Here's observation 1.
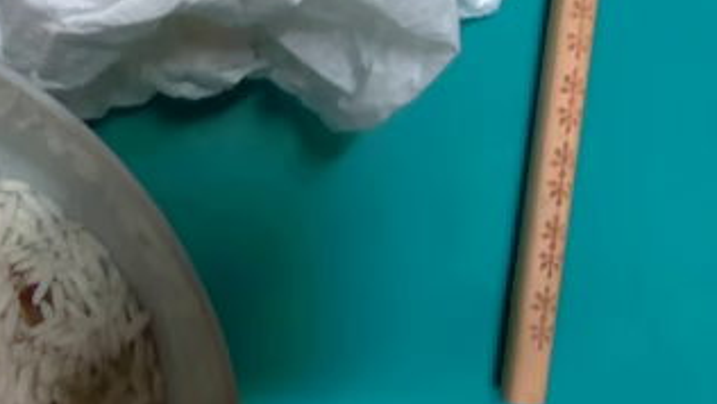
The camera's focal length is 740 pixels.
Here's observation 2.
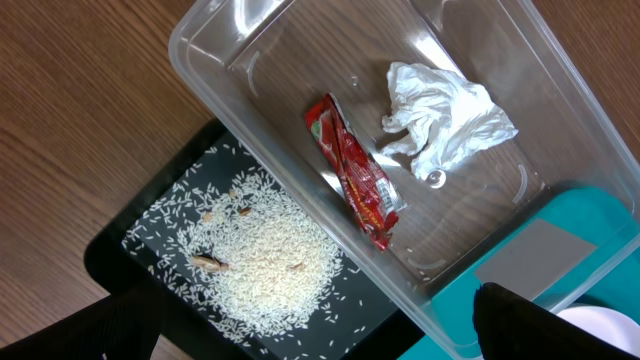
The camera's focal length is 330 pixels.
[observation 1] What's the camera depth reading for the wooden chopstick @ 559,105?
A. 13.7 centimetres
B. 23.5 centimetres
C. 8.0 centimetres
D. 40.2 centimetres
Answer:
A.
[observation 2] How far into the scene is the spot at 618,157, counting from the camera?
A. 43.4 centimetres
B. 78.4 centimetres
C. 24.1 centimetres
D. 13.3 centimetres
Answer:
C.
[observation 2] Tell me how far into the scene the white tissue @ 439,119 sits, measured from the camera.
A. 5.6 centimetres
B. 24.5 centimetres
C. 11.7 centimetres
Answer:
B.
